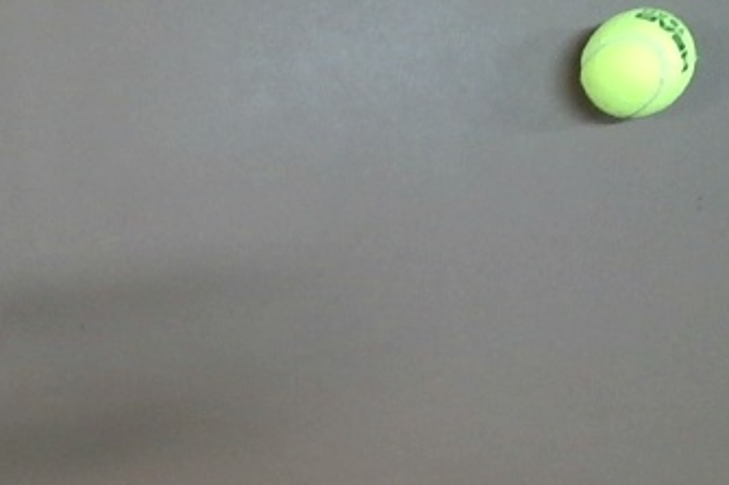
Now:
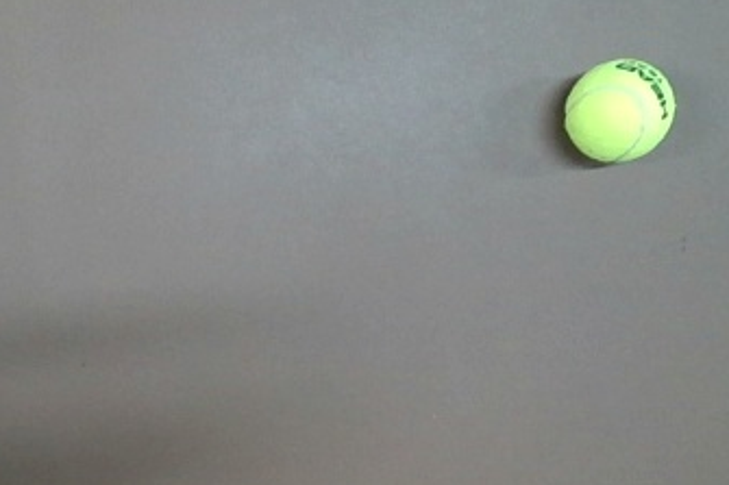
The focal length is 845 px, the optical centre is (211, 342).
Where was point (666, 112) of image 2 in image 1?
[687, 64]
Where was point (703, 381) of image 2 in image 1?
[716, 344]
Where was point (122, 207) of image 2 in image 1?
[121, 164]
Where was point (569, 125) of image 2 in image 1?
[584, 78]
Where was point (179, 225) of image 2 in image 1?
[179, 182]
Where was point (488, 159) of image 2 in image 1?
[500, 114]
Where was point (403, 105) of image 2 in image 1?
[412, 57]
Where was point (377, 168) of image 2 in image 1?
[385, 123]
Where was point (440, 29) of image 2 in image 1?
out of view
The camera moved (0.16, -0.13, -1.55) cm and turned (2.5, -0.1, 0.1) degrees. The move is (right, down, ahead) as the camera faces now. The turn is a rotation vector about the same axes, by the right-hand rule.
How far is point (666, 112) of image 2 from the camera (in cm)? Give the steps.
Same point in image 1: (687, 64)
Lens distortion: small
With the camera's turn undone = (687, 64) rotated by (-2.5, 0.1, -0.1) degrees = (682, 103)
Parallax in x = 682 - 666 = 16 px
Pixels from centre = 682 - 211 = 471 px
Depth = (focal length × move right - pixels from centre × move ahead) / parallax = (845 × 0.16 - 471 × (-1.55)) / 16 = (135.2 - (-730.05)) / 16 = 865.25 / 16 = 54.1 cm
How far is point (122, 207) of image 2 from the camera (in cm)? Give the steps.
Same point in image 1: (121, 164)
Lens distortion: small
With the camera's turn undone = (121, 164) rotated by (-2.5, 0.1, -0.1) degrees = (123, 202)
Parallax in y = 202 - 207 = -5 px, too small to triangulate
Depth ≈ 61.8 cm
